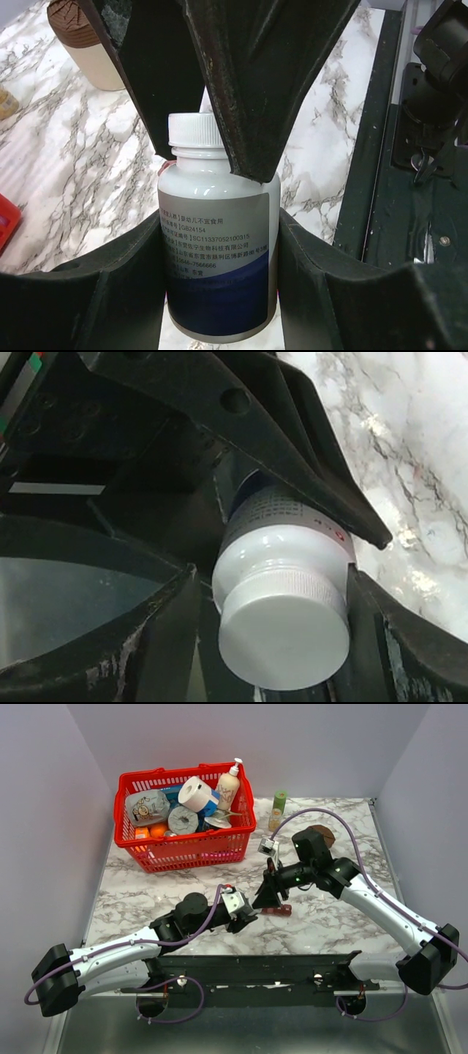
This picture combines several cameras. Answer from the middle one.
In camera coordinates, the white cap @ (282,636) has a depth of 13.5 cm.
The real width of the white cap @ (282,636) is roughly 3.7 cm.
